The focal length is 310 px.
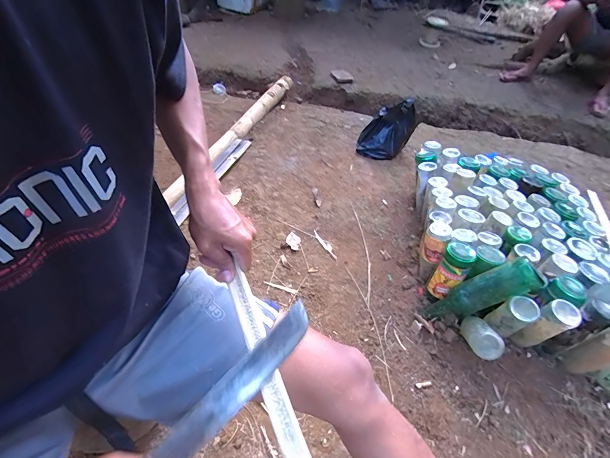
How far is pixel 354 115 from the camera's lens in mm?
1847

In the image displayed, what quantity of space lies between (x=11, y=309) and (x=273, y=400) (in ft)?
0.859

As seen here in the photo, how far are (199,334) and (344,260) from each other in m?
0.612

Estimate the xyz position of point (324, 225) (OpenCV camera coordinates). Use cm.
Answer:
(6.8, -1.1, 110.6)

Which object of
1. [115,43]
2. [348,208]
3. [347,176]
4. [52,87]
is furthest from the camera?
[347,176]

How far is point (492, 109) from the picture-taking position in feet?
6.899

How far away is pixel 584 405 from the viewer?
27.67 inches

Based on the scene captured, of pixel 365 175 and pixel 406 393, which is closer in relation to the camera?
pixel 406 393

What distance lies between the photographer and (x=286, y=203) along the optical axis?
1.168 metres

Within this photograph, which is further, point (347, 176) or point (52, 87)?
point (347, 176)

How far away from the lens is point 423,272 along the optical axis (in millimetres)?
895

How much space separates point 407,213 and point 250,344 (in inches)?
35.03

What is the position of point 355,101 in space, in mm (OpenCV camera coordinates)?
(365, -916, 2228)

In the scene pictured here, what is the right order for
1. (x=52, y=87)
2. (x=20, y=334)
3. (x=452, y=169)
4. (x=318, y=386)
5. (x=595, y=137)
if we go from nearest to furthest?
(x=52, y=87), (x=20, y=334), (x=318, y=386), (x=452, y=169), (x=595, y=137)

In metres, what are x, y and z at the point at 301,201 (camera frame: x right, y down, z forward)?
(-0.013, -0.105, 1.189)

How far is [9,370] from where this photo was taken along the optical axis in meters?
0.268

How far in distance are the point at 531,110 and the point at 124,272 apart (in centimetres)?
265.9

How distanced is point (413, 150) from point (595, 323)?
1.078 metres

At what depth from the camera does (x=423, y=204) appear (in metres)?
1.065

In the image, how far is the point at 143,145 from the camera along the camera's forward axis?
260 millimetres

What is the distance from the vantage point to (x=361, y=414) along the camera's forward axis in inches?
18.34

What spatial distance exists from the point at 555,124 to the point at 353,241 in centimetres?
182.8
